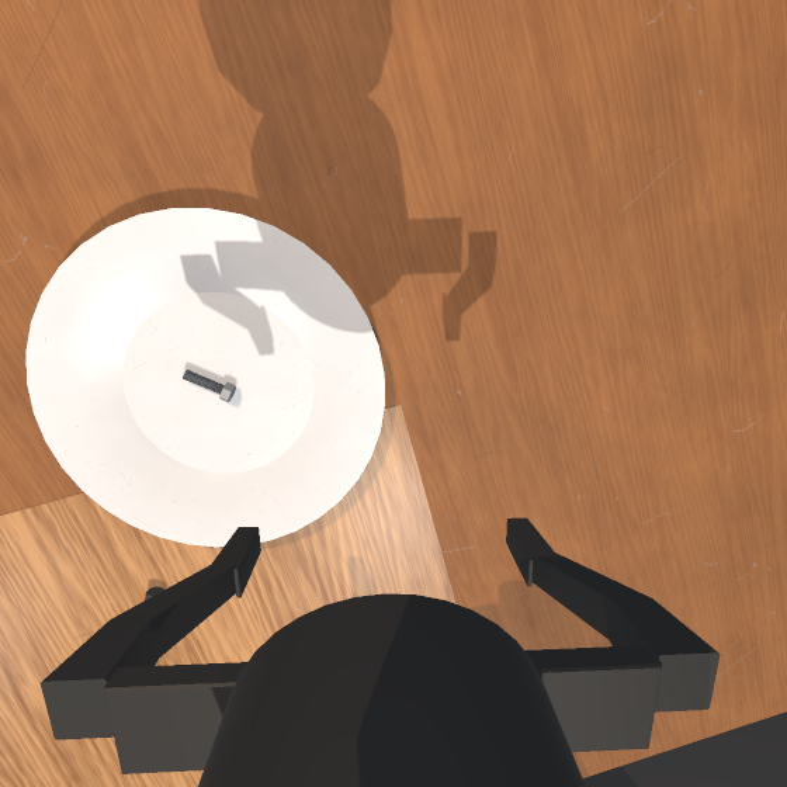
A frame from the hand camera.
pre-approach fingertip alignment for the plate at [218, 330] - Left 0.087 metres, then up 0.066 metres.
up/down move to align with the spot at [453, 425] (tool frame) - Up 0.008 metres.
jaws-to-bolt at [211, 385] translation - Left 0.091 metres, then up 0.037 metres, then forward 0.088 metres.
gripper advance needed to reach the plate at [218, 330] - 0.095 metres.
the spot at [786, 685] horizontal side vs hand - Right.
